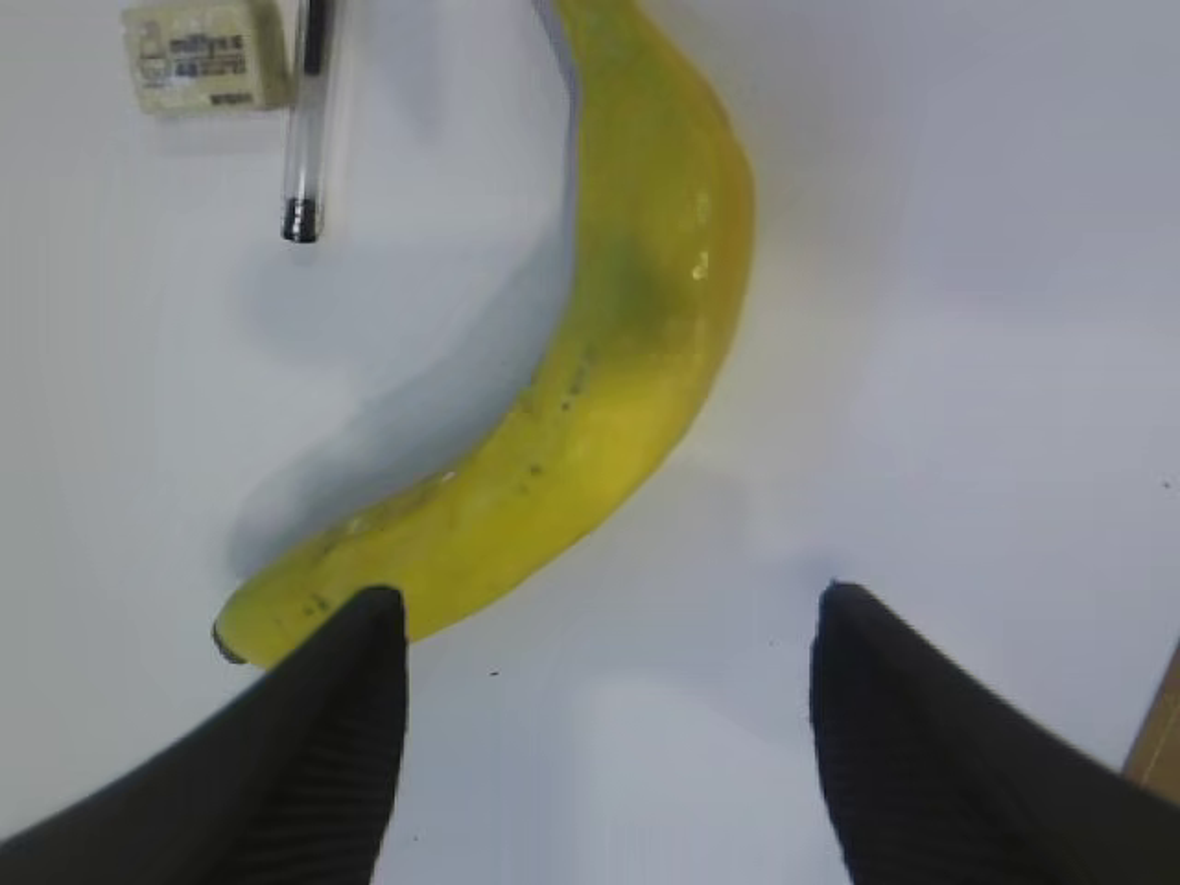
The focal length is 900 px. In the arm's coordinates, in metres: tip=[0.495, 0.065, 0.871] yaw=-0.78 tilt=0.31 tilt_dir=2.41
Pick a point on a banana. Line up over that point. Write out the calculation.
Banana: at (609, 351)
Where the gripper would land: (738, 402)
Offset right in the image ≈ -0.019 m
Offset up in the image ≈ 0.022 m
Image right, in the arm's axes = (cos(yaw), sin(yaw)) = (cos(-0.78), sin(-0.78)) = (0.711, -0.703)
Image up, in the arm's axes = (-sin(yaw), cos(yaw)) = (0.703, 0.711)
Move = offset right × image right + offset up × image up = -0.019 × (0.711, -0.703) + 0.022 × (0.703, 0.711) = (0.002, 0.029) m
Target = tip + move = (0.495, 0.065) + (0.002, 0.029) = (0.497, 0.094) m
Length of the move = √(0.002² + 0.029²) = 0.029 m
Already lined up (within 0.02 m)? 0.029 ≥ 0.02, so no
